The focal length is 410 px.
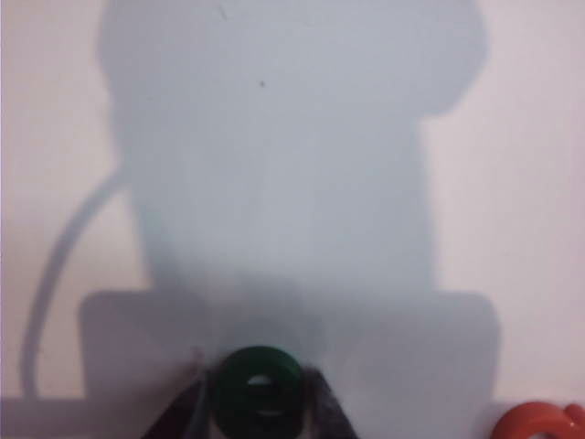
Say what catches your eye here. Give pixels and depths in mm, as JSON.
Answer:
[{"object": "dark green letter", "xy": [257, 390], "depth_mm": 95}]

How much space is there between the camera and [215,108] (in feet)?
0.29

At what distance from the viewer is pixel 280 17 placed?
3.40 inches

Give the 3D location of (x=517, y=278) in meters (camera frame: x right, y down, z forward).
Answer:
(0.051, 0.014, 0.097)

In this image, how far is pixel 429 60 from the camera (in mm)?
88

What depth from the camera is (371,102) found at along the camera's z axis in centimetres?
9.0

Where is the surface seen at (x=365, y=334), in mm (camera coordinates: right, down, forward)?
(16, 28, 99)

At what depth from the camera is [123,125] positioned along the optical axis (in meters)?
0.09

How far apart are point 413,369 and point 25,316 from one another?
0.305ft

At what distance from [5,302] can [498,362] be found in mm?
117

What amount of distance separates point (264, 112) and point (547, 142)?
62 mm

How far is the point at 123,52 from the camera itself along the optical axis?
0.288 ft

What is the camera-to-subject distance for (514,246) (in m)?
0.10

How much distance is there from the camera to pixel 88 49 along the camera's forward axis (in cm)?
8.8
